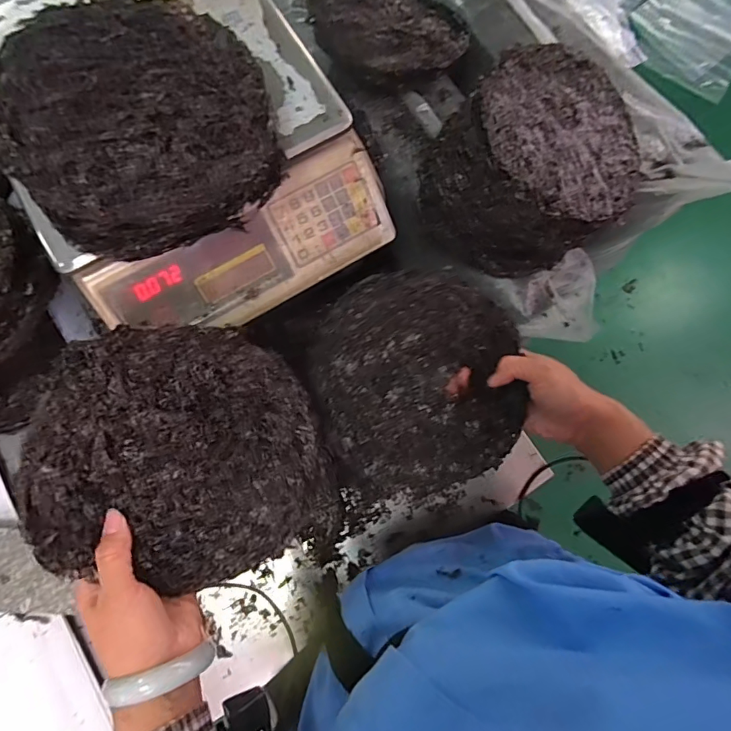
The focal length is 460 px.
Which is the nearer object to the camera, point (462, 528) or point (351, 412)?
point (351, 412)

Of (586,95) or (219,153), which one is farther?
(586,95)

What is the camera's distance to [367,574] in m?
0.425

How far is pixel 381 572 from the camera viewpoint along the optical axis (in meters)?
0.428

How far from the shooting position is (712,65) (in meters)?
1.626

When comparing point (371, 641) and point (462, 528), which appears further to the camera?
point (462, 528)

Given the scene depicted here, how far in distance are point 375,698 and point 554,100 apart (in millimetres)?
572

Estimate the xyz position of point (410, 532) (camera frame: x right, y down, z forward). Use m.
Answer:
(0.065, 0.237, 0.654)

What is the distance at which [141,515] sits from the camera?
0.336 m

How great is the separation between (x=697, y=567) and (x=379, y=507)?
15.41 inches

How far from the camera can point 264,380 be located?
1.263 feet

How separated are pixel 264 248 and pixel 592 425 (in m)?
0.370

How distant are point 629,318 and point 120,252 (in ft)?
4.718

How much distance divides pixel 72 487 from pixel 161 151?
0.853 feet

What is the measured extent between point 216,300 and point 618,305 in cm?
131.1

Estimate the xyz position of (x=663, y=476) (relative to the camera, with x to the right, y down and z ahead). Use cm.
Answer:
(23.4, 8.7, 36.1)

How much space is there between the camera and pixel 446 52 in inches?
22.63

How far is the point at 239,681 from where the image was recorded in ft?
1.975

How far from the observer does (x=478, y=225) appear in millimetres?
523

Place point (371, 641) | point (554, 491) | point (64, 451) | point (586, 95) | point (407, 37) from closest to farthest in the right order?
point (64, 451)
point (371, 641)
point (586, 95)
point (407, 37)
point (554, 491)

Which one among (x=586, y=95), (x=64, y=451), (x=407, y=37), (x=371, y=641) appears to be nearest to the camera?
(x=64, y=451)

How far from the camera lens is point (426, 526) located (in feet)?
2.152

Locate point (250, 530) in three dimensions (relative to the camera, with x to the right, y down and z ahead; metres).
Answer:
(-0.087, 0.125, 0.350)
